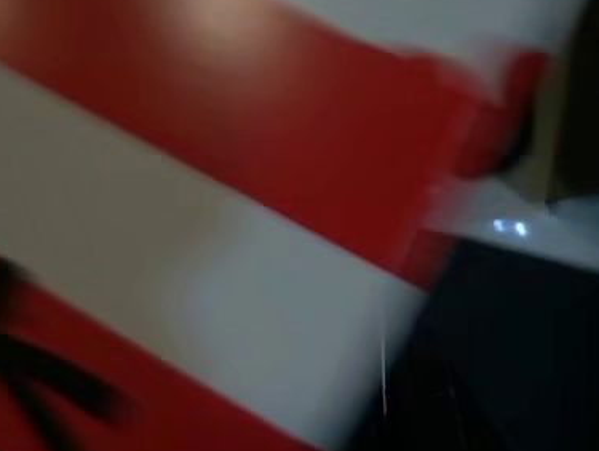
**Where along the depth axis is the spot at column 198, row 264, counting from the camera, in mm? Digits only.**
88

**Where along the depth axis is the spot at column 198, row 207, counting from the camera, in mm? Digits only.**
88

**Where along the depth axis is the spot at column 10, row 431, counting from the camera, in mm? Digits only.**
93

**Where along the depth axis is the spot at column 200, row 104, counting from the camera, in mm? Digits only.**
89

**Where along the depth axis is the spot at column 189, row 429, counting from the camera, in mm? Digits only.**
87

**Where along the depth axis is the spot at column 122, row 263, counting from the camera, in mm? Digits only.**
90

